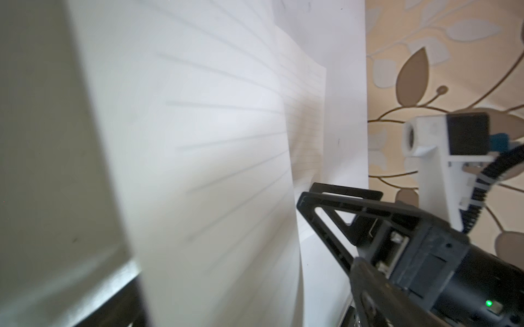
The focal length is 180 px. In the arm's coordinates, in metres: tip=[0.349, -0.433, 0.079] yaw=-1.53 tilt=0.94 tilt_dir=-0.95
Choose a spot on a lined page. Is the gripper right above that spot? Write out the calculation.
Lined page: at (303, 75)
Going straight down, the gripper lands at: (203, 237)
Gap right in the image ~ 0.119 m
Gap up in the image ~ 0.144 m
Image right, in the arm's axes = (cos(yaw), sin(yaw)) = (cos(-1.53), sin(-1.53)) = (0.041, -0.999)
Image up, in the arm's axes = (-sin(yaw), cos(yaw)) = (0.999, 0.041)
Move = gap right * image right + gap up * image up = 0.119 * (0.041, -0.999) + 0.144 * (0.999, 0.041) = (0.149, -0.113) m
New position = tip + move = (0.349, -0.433) + (0.149, -0.113) = (0.498, -0.546) m
Length of the move = sqrt(0.149**2 + (-0.113)**2) = 0.187 m
Lined up (within 0.02 m)? 0.187 >= 0.02, so no
